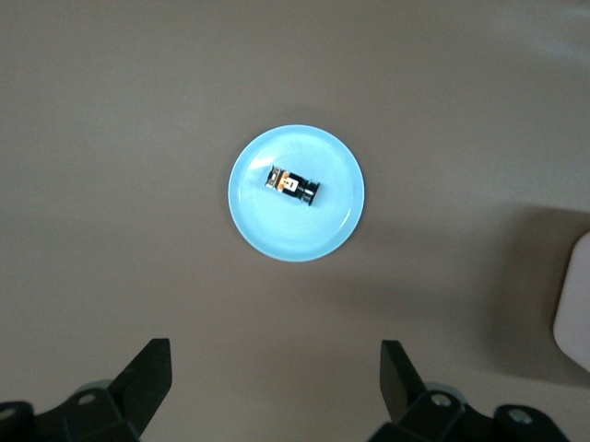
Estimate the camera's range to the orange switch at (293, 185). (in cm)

Approximately 47.1 centimeters.

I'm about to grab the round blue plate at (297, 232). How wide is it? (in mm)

Approximately 187 millimeters.

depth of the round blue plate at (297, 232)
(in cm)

Approximately 50.4 centimeters.

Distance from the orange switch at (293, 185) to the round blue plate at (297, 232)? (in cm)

Approximately 7.1 centimeters.

